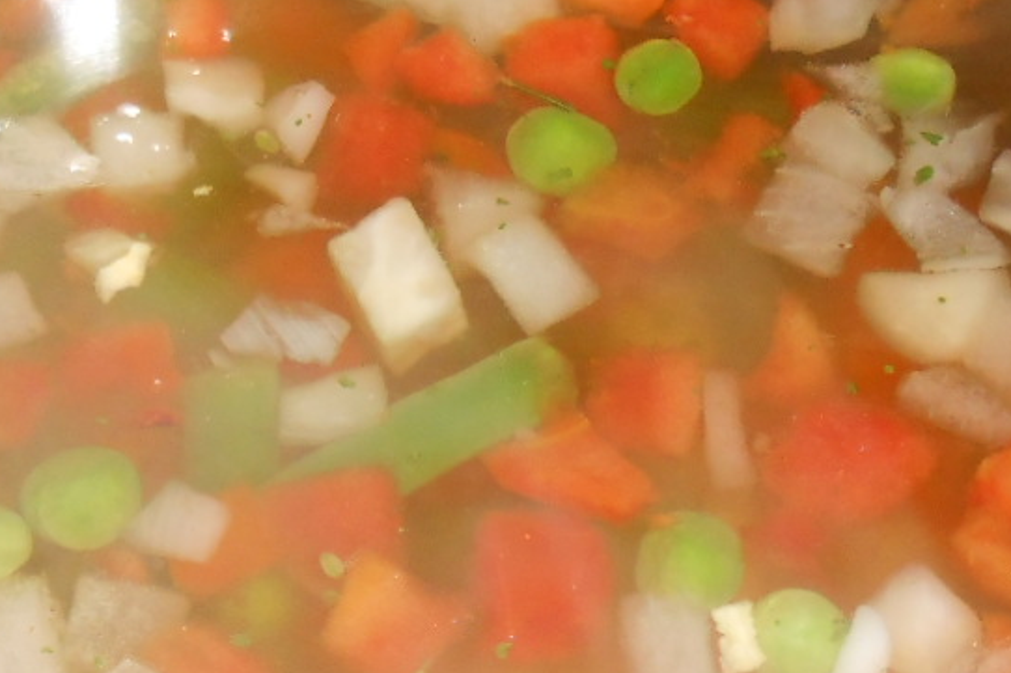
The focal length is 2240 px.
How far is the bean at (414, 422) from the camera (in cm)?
21.9
